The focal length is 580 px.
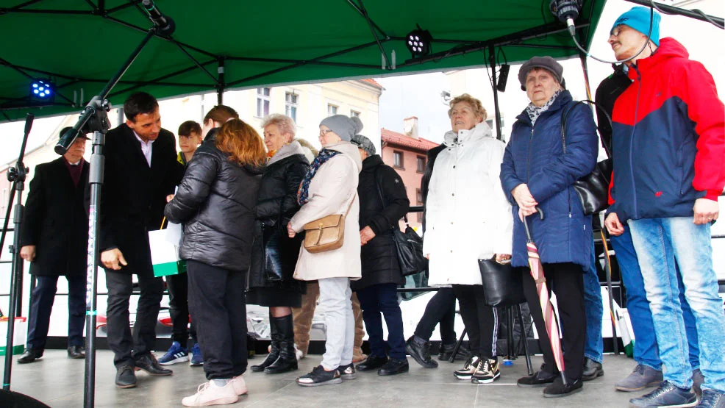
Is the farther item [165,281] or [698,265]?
[165,281]

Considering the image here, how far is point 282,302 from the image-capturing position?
12.7 feet

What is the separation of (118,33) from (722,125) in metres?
4.57

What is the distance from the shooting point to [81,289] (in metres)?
4.98

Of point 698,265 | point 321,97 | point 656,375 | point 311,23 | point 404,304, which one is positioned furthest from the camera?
point 321,97

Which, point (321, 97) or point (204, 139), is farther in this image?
point (321, 97)

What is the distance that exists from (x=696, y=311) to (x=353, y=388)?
178cm

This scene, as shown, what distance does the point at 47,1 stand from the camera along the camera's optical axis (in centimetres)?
438

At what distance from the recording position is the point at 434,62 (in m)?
5.15

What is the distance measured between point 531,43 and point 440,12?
0.92m

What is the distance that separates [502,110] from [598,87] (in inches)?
680

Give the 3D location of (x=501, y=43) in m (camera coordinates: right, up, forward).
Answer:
(1.19, 1.37, 4.90)

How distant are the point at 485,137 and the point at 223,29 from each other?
8.61 ft

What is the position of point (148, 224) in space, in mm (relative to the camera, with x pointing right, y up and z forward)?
(-1397, -134, 3756)

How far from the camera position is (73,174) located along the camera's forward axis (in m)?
5.03

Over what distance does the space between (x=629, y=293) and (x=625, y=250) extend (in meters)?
0.23

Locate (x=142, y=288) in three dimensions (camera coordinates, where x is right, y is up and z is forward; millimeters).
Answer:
(-1435, -551, 3756)

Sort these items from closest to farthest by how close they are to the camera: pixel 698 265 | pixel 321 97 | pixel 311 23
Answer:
pixel 698 265, pixel 311 23, pixel 321 97

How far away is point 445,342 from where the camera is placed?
176 inches

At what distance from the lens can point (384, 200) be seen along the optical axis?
13.1ft

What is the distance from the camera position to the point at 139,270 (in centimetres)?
362

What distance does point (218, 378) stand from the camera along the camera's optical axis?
2959 millimetres
